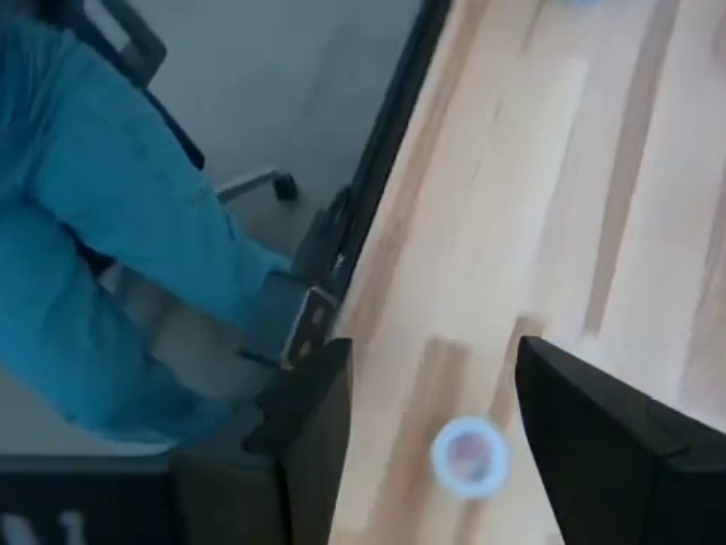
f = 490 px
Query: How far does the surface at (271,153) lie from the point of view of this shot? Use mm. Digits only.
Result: 1306
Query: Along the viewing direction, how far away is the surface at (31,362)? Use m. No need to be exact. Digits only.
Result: 0.63
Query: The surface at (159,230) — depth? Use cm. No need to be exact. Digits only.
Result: 66
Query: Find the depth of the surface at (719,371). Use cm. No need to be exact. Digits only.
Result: 24
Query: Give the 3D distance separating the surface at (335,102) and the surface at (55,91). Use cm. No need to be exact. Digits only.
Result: 80
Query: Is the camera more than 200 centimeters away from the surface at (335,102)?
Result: nope
